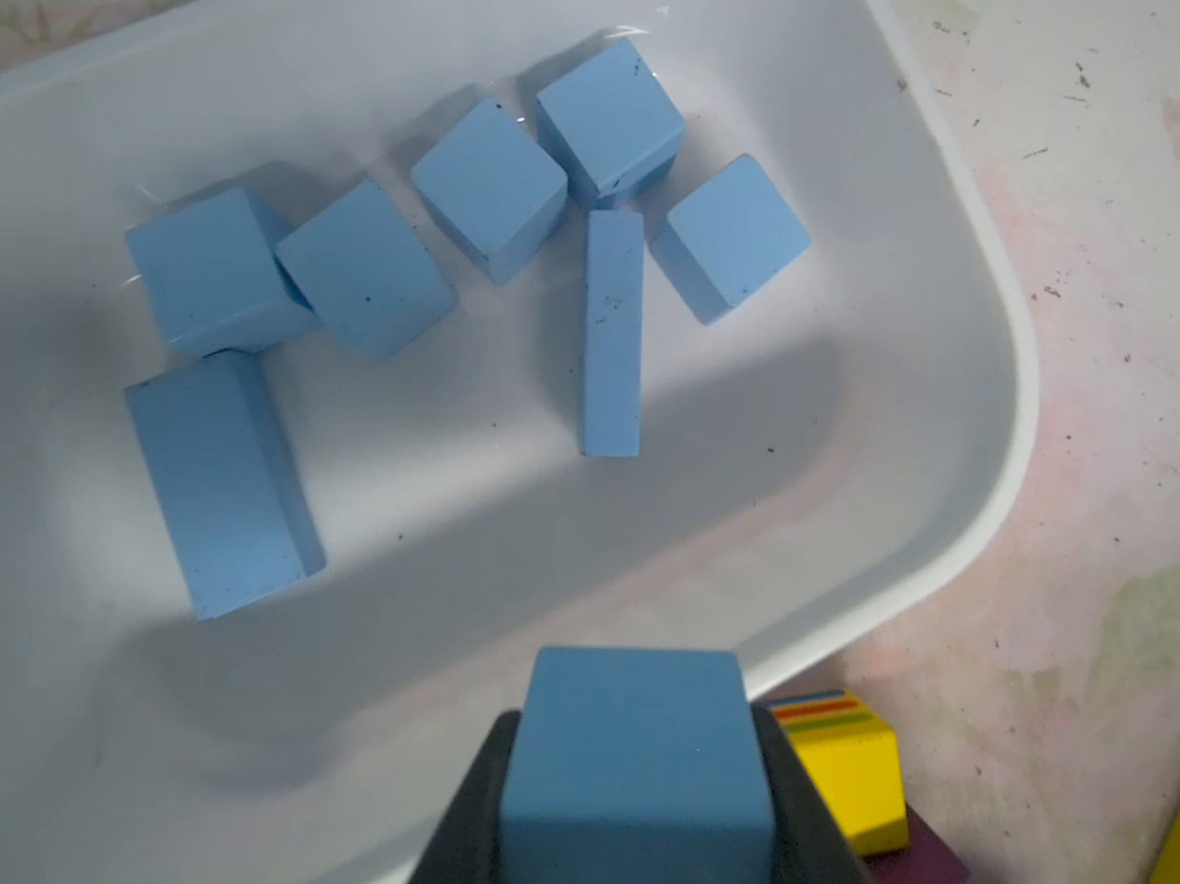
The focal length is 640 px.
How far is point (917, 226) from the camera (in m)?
0.155
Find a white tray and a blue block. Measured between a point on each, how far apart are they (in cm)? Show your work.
White tray: pixel (25, 731), depth ≈ 14.2 cm
Blue block: pixel (208, 427), depth ≈ 16.3 cm
Difference across the image ≈ 6.8 cm
Depth difference = 16.3 − 14.2 = 2.1 cm
Straight-line distance = √(difference across the image² + depth difference²) = √(6.8² + 2.1²) = 7.1 cm
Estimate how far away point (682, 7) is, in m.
0.181
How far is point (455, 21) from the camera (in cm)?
15.4
